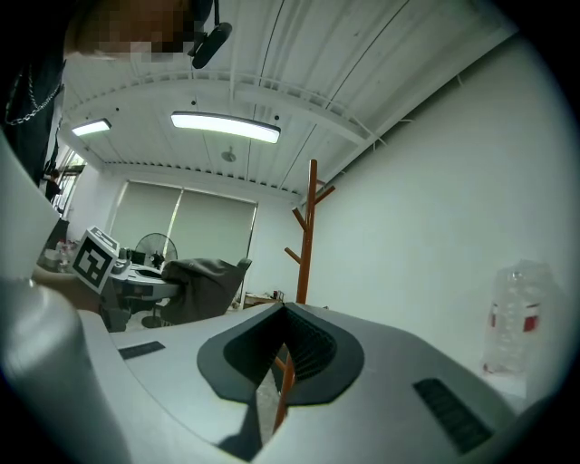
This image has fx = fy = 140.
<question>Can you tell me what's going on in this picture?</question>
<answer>A wide-angle view past a gripper shows a room with a white ceiling, lit ceiling lamps, a brown stand with pegs, a clear plastic bottle, a desk area with a fan, and part of a person at the upper left.</answer>
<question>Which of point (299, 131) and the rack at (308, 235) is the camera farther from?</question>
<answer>point (299, 131)</answer>
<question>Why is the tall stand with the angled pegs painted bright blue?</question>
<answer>The stand isn't blue; it's a reddish-brown, wood-like color.</answer>
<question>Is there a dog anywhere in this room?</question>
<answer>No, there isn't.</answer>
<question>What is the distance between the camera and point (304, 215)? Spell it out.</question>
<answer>ten feet</answer>
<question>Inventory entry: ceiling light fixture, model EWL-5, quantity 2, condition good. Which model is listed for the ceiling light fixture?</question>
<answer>The ceiling light fixture is listed as model EWL-5.</answer>
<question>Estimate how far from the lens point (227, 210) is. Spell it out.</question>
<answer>nine feet</answer>
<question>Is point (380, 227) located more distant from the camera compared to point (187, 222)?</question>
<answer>nope</answer>
